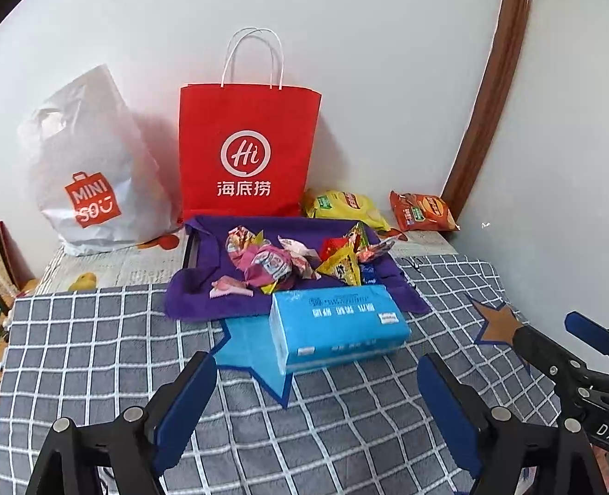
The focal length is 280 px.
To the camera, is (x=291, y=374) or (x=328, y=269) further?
(x=328, y=269)

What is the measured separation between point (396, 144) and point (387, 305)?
45.6 centimetres

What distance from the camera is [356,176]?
0.665 metres

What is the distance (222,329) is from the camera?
1.124ft

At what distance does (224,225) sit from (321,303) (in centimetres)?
26.5

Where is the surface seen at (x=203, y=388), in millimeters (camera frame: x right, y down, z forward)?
(-38, 52, 92)

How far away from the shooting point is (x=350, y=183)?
2.206 ft

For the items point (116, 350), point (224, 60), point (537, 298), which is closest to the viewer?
point (116, 350)

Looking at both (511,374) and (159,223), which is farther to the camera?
(159,223)

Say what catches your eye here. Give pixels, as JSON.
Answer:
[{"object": "purple cloth", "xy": [202, 293]}]

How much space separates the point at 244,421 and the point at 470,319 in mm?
398

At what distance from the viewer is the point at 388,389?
1.000 ft

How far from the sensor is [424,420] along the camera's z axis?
26.1 cm

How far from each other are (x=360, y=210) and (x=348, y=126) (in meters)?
0.191

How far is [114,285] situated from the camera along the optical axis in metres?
0.370

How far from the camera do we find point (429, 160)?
682 millimetres

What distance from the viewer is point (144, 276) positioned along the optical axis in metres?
0.397

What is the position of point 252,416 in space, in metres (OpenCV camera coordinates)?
(-0.056, 0.174, 0.254)
